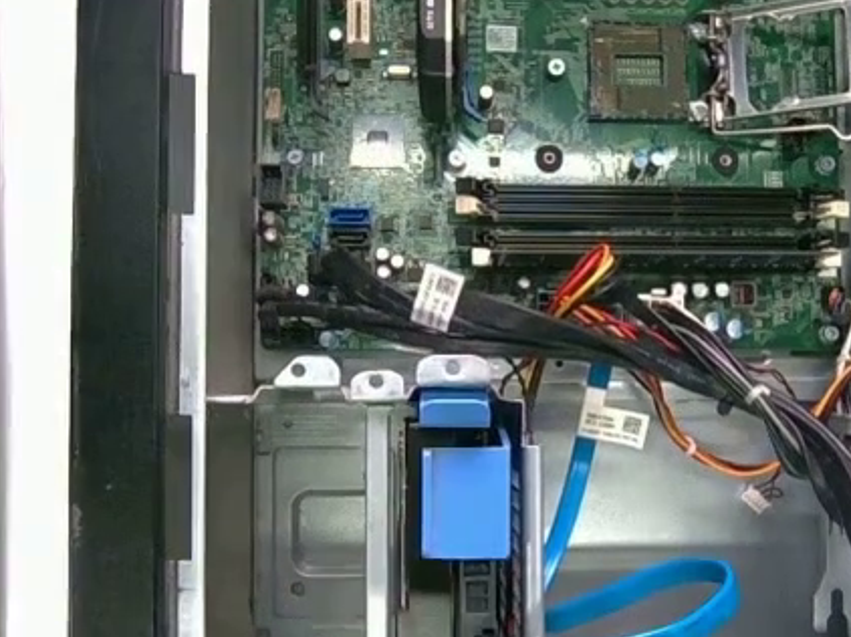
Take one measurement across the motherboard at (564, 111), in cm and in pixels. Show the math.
Real size: about 23.7 cm
Opposite edges: (260, 106), (832, 116)
Size in pixels = sqrt((832 - 260)^2 + (116 - 106)^2) = 572 px
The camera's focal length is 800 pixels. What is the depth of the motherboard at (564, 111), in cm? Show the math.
Distance from the camera = focal length * real size / size in pixels = 800 * 23.7 / 572 = 33.1 cm
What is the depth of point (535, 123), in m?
0.34
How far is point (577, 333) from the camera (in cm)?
26.1
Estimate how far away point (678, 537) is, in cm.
34.8
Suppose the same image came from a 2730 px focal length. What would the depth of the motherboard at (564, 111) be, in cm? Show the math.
Distance from the camera = focal length * real size / size in pixels = 2730 * 23.7 / 572 = 113.1 cm
